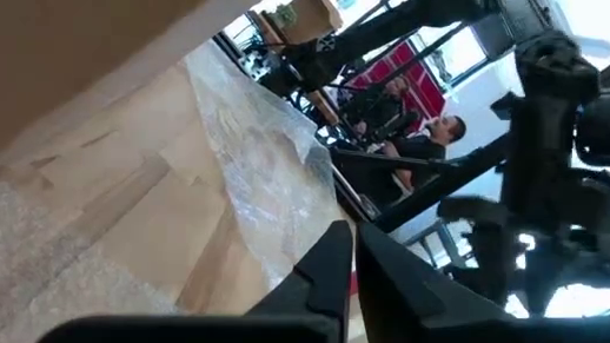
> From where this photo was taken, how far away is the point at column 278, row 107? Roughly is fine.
Its depth is about 28 in.
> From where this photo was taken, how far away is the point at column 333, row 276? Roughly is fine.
Its depth is about 3 in.
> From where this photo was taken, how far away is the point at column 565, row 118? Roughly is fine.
Its depth is about 13 in.
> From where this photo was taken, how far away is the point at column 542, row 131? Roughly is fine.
Its depth is about 13 in.
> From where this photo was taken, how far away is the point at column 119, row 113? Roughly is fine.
Its depth is about 13 in.
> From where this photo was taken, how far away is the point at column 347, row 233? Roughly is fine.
Its depth is about 4 in.
